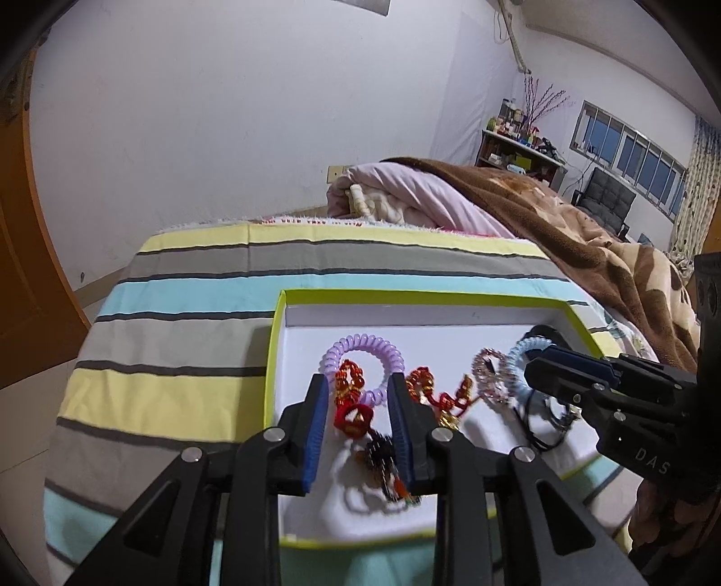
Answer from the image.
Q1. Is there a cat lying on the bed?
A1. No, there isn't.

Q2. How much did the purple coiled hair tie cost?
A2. I can't tell its price from a photo.

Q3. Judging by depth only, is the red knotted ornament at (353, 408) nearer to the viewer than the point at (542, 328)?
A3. Yes.

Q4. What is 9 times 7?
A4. 9 times 7 is 63.

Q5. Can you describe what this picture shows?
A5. A black gripper is held over a shallow box of hair ties and small ornaments on a striped bedspread, with blankets, a chair and a window in the background.

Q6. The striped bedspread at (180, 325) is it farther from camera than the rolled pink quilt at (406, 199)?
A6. No.

